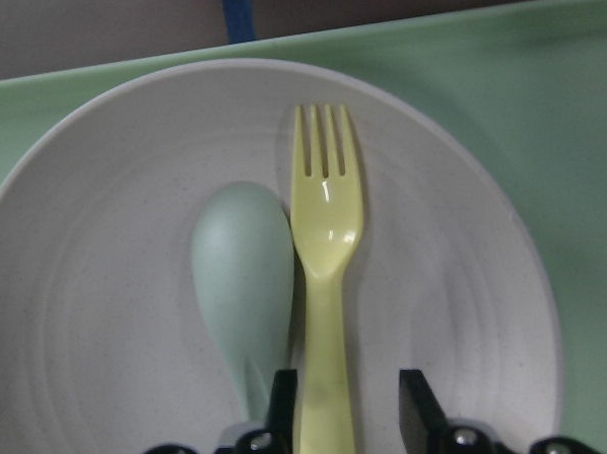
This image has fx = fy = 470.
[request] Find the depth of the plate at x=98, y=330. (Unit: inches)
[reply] 7.0
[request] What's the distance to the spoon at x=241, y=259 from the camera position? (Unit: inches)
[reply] 6.3
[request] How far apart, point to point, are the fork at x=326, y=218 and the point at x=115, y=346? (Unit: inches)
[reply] 3.7
